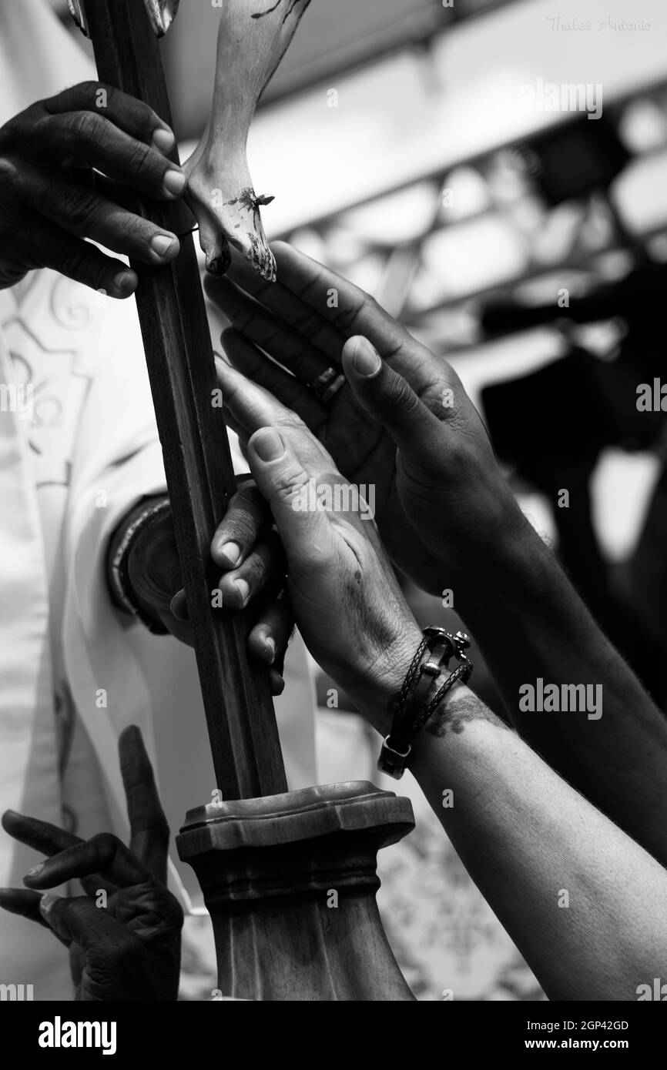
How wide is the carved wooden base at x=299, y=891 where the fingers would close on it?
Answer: 89 millimeters.
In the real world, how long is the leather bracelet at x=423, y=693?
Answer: 71 millimeters.
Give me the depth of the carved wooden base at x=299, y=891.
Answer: 727 millimeters.
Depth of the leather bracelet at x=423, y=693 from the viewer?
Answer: 801 millimeters.
